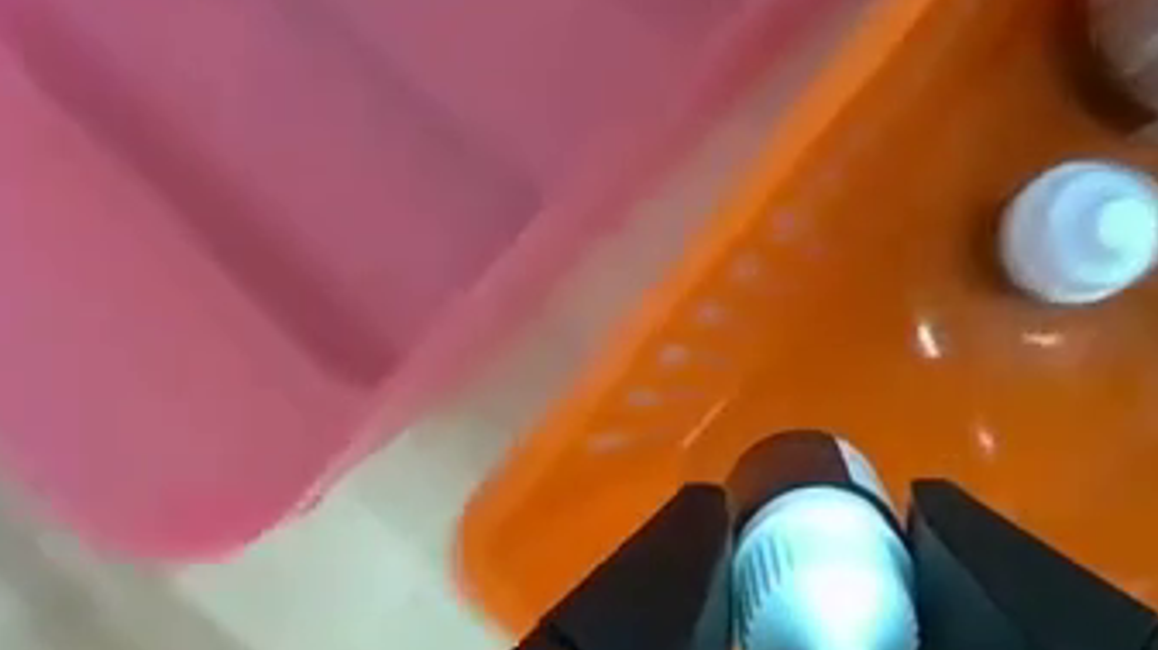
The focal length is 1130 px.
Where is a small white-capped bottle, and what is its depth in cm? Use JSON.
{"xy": [1087, 225], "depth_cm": 13.3}
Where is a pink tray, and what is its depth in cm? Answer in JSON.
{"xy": [170, 49], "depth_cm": 18.5}
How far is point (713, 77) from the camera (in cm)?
11.5
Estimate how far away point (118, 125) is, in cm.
18.6
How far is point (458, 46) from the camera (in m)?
0.18
